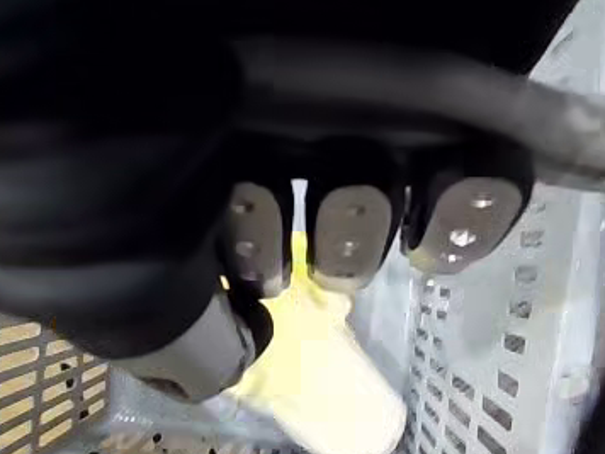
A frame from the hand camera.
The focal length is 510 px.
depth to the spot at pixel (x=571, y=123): 82 mm.
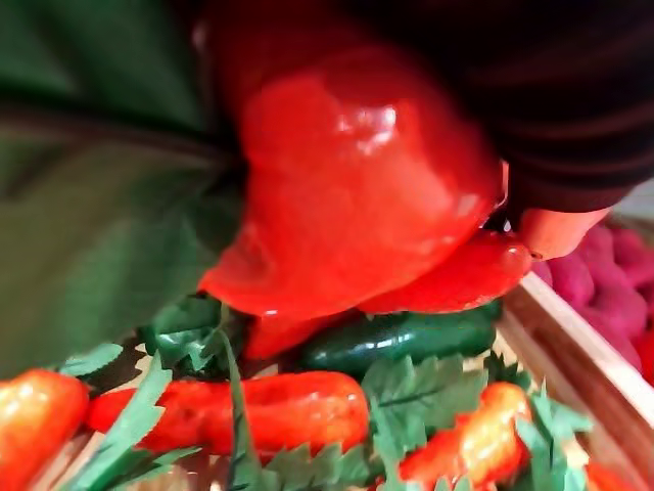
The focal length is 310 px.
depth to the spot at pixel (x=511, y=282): 105 mm.
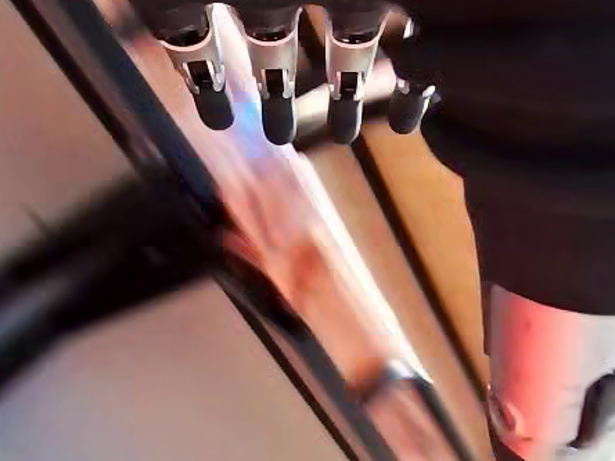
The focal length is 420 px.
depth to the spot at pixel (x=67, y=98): 243 mm.
